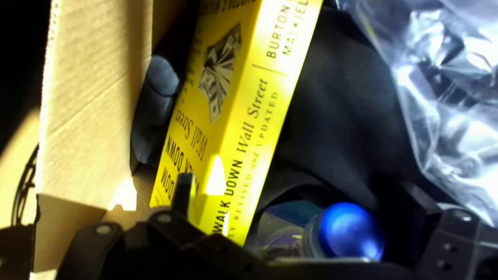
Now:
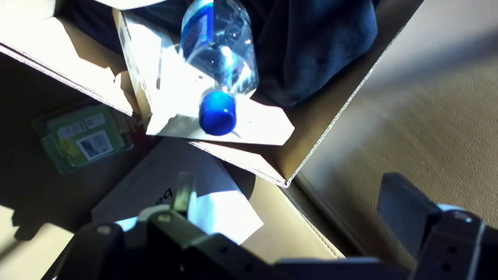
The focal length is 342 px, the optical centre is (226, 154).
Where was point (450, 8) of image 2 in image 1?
out of view
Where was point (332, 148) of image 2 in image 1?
out of view
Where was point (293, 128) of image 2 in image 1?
out of view
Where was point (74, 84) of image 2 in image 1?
out of view
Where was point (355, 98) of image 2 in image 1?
out of view
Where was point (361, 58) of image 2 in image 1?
out of view
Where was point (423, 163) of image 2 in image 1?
out of view
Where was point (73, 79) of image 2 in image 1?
out of view
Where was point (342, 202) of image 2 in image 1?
out of view
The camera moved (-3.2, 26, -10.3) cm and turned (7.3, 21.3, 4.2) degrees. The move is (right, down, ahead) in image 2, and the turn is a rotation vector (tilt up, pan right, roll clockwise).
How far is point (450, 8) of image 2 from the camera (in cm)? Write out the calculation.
Same point in image 1: out of view, so can't triangulate
Depth ~ 33.5 cm
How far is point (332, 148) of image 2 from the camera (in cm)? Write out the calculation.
Same point in image 1: out of view, so can't triangulate
Depth ~ 37.6 cm
